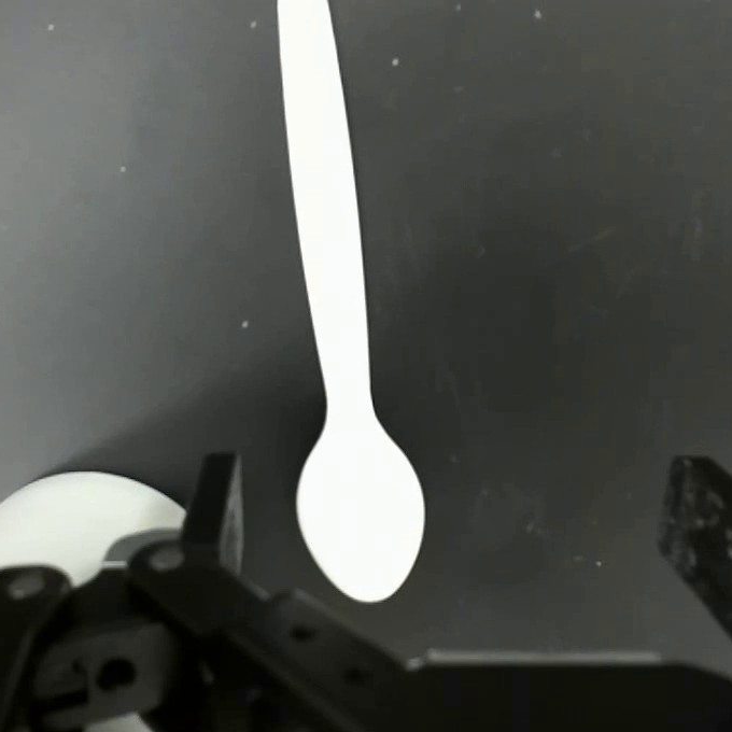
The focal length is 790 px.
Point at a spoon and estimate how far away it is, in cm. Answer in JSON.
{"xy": [335, 269], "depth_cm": 18.0}
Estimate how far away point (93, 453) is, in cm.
20.2
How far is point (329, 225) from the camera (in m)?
0.18
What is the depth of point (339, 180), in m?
0.17
